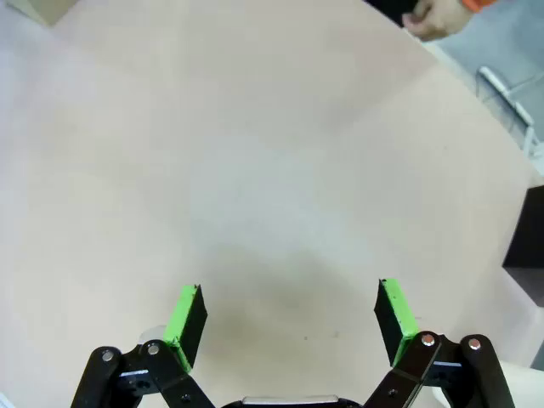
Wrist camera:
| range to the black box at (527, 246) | 25.1 cm |
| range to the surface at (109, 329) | 22.6 cm |
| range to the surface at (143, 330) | 23.0 cm |
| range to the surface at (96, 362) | 8.1 cm |
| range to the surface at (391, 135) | 27.1 cm |
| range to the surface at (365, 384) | 24.6 cm |
